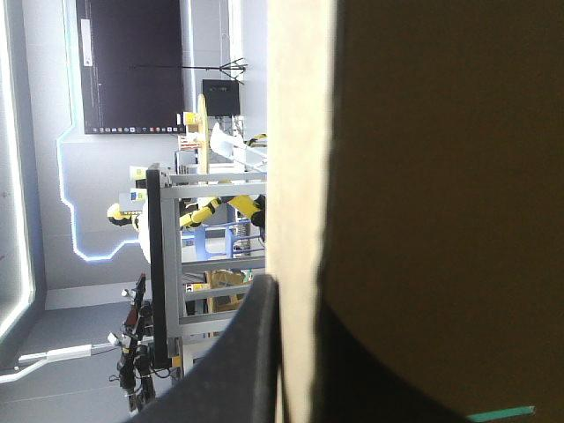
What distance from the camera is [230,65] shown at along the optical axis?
481.8 centimetres

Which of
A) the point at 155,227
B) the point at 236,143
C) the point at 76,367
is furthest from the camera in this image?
the point at 76,367

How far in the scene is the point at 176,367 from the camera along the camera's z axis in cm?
194.7

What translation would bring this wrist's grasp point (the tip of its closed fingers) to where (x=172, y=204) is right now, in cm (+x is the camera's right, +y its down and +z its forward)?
(-39.8, 2.5, 150.6)

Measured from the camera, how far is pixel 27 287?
489.9cm

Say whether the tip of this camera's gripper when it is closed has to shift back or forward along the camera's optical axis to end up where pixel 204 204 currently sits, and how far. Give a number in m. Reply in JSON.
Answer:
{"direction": "forward", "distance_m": 3.033}

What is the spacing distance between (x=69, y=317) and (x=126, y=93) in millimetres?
2624

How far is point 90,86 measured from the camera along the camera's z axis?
15.810 ft

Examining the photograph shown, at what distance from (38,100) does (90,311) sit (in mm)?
2457

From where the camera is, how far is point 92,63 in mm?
4762

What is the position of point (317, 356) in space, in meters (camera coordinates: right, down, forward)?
(0.007, 0.029, 0.076)

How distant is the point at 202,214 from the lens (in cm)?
315.2

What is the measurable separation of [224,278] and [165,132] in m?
2.21

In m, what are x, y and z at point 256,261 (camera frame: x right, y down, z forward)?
(-0.135, 0.429, 2.609)

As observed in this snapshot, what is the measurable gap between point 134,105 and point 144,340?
3609mm

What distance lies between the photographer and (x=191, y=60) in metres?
4.90

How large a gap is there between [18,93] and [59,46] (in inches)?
26.13

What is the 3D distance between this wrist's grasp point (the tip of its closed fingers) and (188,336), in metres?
1.80

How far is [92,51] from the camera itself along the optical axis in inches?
186.50

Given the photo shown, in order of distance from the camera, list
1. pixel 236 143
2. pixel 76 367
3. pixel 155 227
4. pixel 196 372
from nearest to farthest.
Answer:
pixel 196 372 < pixel 155 227 < pixel 236 143 < pixel 76 367

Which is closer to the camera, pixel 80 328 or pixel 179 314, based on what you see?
pixel 179 314

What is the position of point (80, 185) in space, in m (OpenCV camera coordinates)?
(-2.281, -0.050, 5.061)

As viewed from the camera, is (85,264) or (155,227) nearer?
(155,227)

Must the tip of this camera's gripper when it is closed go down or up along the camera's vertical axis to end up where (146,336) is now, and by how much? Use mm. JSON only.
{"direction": "down", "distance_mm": 599}

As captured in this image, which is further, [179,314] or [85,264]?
[85,264]

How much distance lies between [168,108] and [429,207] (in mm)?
5139

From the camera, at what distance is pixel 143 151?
5.07 meters
